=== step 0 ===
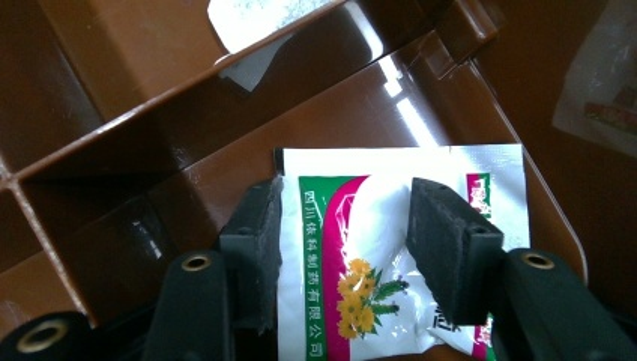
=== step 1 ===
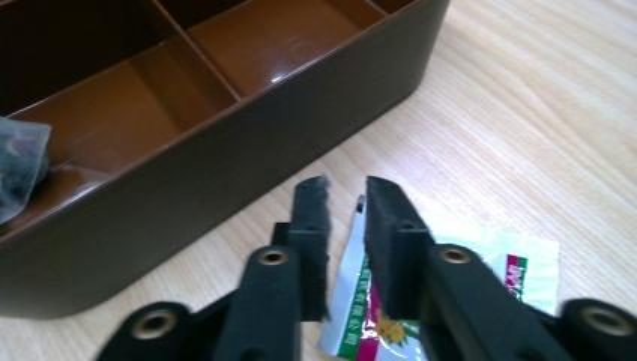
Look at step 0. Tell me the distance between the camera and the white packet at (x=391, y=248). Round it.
approx. 0.10 m
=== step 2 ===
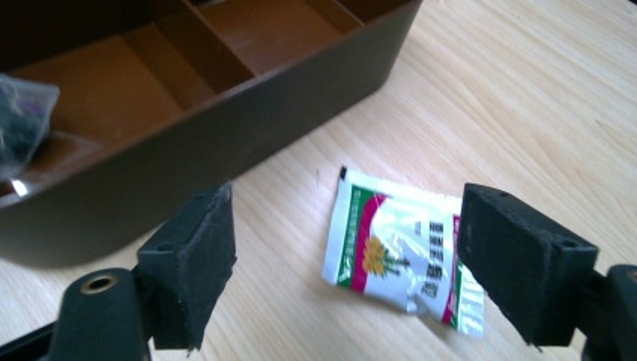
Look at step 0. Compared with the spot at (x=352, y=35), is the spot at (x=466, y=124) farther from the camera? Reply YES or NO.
YES
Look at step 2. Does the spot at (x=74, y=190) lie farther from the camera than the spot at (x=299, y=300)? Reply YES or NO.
NO
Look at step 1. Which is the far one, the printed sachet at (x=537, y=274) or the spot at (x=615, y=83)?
the spot at (x=615, y=83)
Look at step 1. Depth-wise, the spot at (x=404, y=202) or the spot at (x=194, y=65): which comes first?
the spot at (x=404, y=202)
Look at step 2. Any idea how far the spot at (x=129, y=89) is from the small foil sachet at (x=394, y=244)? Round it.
approx. 0.17 m
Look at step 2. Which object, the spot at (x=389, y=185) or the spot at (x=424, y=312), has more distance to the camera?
the spot at (x=389, y=185)
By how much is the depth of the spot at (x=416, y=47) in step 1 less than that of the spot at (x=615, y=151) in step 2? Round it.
0.08 m
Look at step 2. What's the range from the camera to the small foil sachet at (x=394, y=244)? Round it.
approx. 0.17 m
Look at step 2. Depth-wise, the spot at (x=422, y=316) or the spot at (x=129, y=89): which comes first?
the spot at (x=422, y=316)
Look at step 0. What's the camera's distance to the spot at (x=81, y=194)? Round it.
approx. 0.08 m
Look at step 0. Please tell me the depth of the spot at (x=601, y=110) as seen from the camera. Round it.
approx. 0.08 m
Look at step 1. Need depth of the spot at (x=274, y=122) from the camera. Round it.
approx. 0.12 m
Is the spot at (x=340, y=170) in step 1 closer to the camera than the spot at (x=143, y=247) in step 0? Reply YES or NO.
NO
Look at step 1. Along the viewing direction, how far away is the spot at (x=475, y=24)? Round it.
approx. 0.21 m
